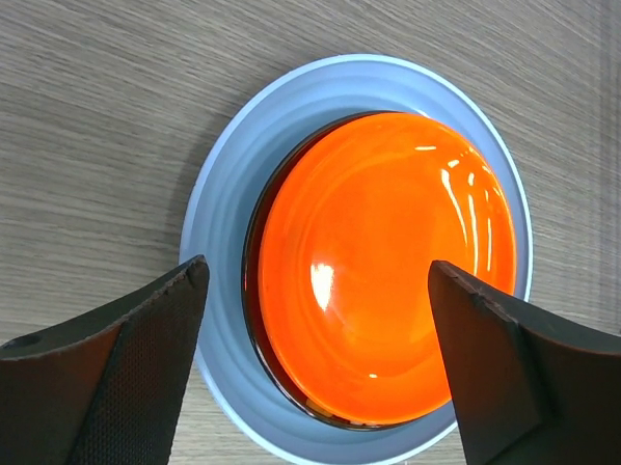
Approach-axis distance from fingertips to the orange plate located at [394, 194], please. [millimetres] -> I'd say 61 millimetres.
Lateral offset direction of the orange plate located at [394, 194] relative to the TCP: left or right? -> That's right.
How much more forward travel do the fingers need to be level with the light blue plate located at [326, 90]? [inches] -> Approx. 3.5 inches.
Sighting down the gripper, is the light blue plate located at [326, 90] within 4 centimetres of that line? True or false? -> True
